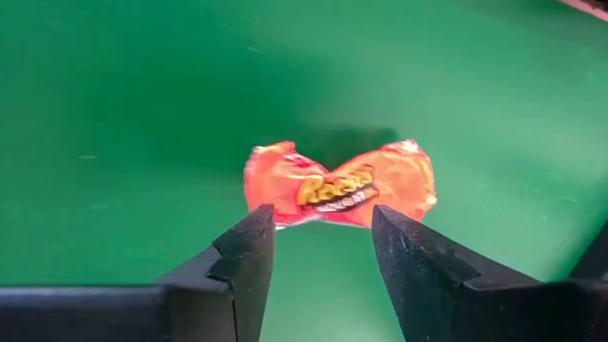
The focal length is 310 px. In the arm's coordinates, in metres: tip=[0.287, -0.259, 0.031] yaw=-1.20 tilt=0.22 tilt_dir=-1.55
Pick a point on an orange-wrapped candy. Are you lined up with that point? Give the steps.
Orange-wrapped candy: pixel (385, 177)
Going straight down, the gripper lands at: (324, 208)
Gap right in the image ≈ 0.026 m
Gap up in the image ≈ 0.008 m
Image right, in the arm's axes = (cos(yaw), sin(yaw)) = (cos(-1.20), sin(-1.20)) = (0.362, -0.932)
Image up, in the arm's axes = (-sin(yaw), cos(yaw)) = (0.932, 0.362)
Move = gap right * image right + gap up * image up = 0.026 * (0.362, -0.932) + 0.008 * (0.932, 0.362) = (0.017, -0.021) m
Target = tip + move = (0.287, -0.259) + (0.017, -0.021) = (0.304, -0.280) m
Distance to move = sqrt(0.017^2 + (-0.021)^2) = 0.027 m
Lined up (within 0.02 m)? 0.027 >= 0.02, so no
